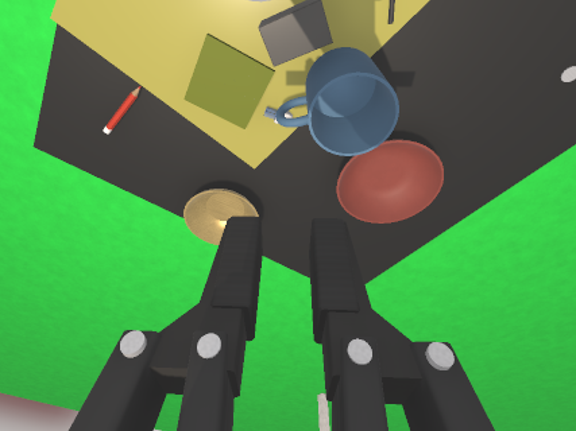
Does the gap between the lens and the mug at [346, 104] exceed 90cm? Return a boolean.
false
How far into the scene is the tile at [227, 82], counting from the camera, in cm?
approx. 35.4cm
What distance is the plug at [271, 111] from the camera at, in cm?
approx. 37.5cm
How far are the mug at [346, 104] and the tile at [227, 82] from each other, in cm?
approx. 15.1cm
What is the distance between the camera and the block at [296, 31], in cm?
approx. 28.4cm
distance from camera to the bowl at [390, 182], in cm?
approx. 45.9cm
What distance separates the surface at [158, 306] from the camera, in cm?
approx. 198.9cm
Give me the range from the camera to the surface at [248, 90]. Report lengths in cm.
approx. 36.1cm
